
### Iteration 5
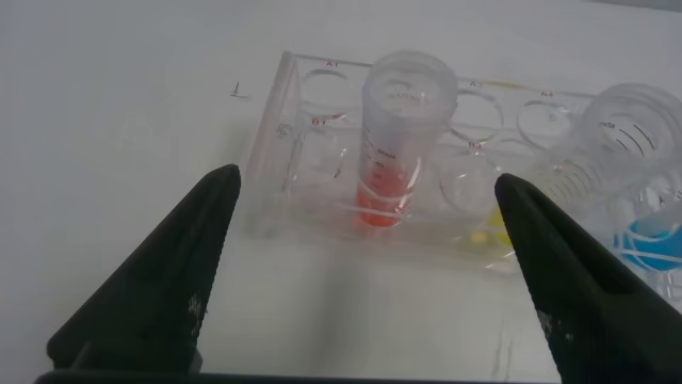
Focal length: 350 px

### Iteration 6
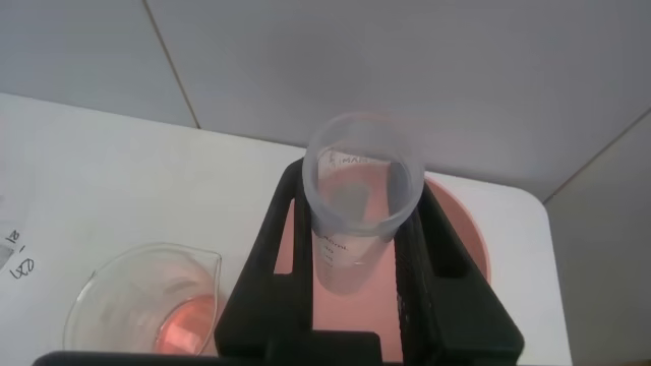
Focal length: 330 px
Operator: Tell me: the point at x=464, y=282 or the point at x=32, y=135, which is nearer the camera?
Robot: point at x=464, y=282
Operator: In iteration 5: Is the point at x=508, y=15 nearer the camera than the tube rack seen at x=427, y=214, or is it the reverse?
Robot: tube rack seen at x=427, y=214
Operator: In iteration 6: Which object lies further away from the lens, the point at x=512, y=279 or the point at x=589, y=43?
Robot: point at x=512, y=279
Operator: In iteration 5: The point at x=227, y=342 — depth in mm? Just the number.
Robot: 188
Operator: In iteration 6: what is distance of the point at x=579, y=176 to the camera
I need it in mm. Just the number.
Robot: 317
